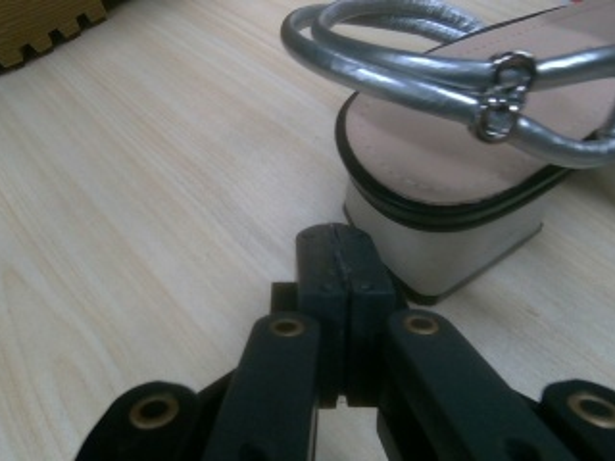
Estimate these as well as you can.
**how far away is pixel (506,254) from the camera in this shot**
14.4 centimetres.

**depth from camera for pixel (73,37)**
23.6 centimetres.

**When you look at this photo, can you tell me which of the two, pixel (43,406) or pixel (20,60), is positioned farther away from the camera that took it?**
Pixel (20,60).

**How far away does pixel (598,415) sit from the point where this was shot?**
5.5 centimetres.

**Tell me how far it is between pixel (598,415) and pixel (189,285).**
12.5 centimetres.

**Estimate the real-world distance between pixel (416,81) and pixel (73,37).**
24.2 centimetres.

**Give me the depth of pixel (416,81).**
7.1 centimetres.

